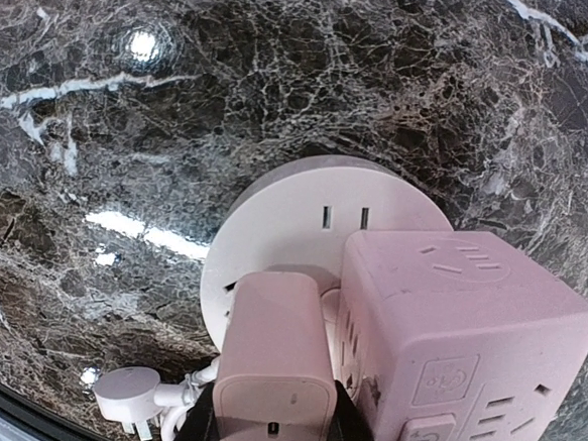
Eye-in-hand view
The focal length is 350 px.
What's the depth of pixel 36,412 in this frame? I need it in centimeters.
18.6 centimeters
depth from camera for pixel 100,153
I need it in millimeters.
132 millimeters
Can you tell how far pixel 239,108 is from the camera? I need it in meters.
0.129 meters
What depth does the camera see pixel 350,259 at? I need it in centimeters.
10.3 centimeters
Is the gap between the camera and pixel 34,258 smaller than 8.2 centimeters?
no
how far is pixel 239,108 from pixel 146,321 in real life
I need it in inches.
4.4 inches
